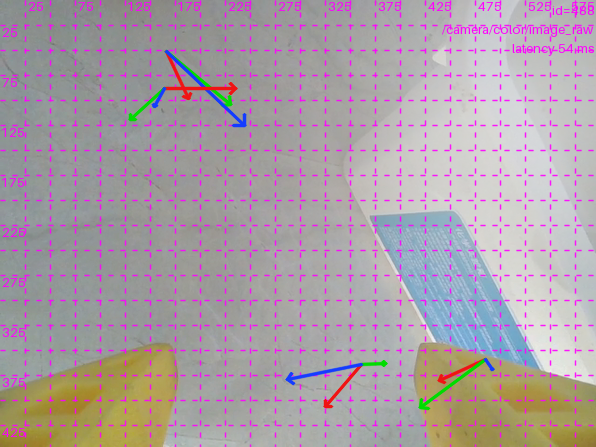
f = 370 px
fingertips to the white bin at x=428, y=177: 10.3 cm
